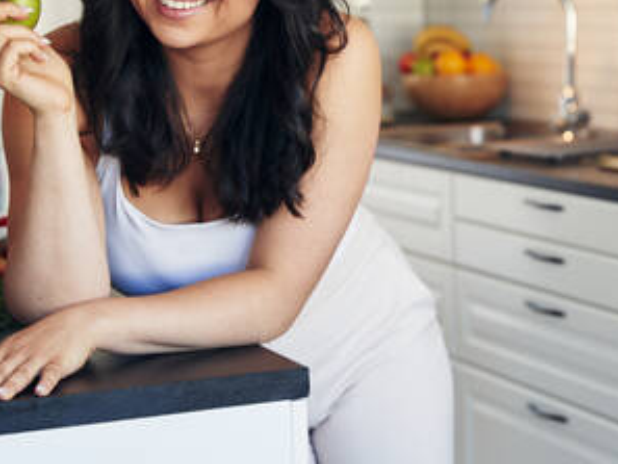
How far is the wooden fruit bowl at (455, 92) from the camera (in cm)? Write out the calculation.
Edges: (405, 92), (508, 87)
Real size ≈ 31.7 cm
Size in pixels = √((508 − 405)² + (92 − 87)²) = 103 px
Focal length ≈ 1360 px
Distance = focal length × real size ÷ size in pixels = 1360 × 31.7 ÷ 103 = 418.6 cm
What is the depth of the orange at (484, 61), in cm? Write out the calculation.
Edges: (468, 65), (501, 65)
Real size ≈ 10.2 cm
Size in pixels = 501 − 468 = 33 px
Distance = focal length × real size ÷ size in pixels = 1360 × 10.2 ÷ 33 = 420.4 cm
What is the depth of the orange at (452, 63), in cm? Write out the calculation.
Edges: (433, 62), (467, 62)
Real size ≈ 10.3 cm
Size in pixels = 467 − 433 = 34 px
Distance = focal length × real size ÷ size in pixels = 1360 × 10.3 ÷ 34 = 412.0 cm
